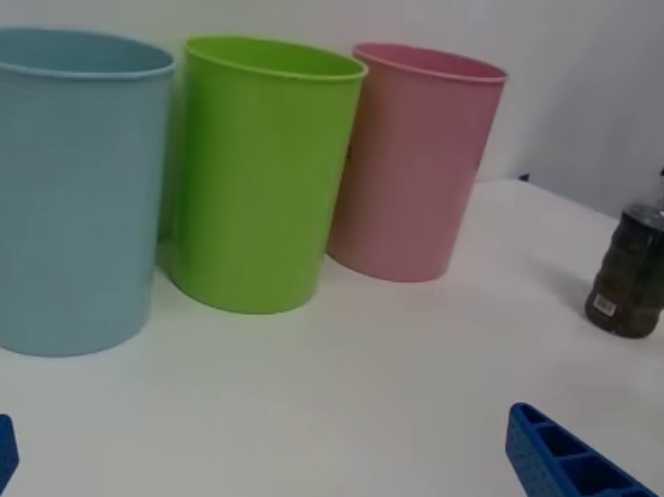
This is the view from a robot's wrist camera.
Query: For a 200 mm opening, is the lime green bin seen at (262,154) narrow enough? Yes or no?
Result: Yes
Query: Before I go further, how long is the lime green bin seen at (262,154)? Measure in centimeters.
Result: 25.7 cm
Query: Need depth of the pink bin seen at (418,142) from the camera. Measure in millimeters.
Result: 621 mm
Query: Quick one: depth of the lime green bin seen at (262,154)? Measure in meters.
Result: 0.528 m
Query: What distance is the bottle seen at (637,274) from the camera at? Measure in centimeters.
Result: 61.4 cm
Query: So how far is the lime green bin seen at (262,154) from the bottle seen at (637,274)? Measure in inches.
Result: 14.6 in
